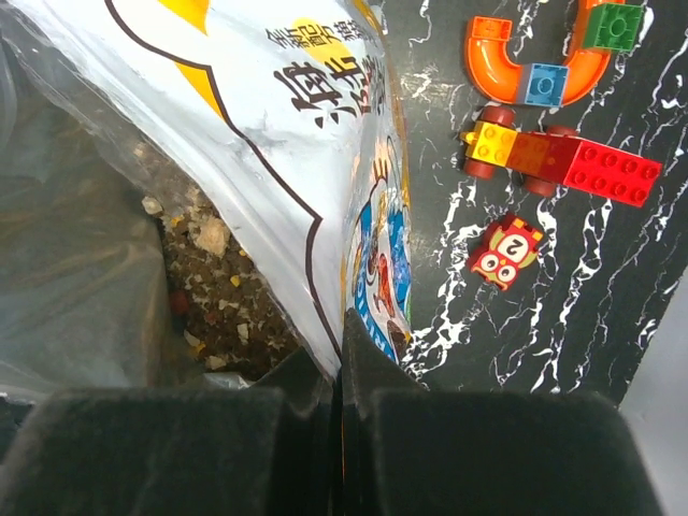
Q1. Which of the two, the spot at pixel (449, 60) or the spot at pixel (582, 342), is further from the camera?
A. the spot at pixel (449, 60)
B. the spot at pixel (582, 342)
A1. B

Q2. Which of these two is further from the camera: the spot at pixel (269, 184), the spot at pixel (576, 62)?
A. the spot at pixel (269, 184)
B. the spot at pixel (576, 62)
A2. B

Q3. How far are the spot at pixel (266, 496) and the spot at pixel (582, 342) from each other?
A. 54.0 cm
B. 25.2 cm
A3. A

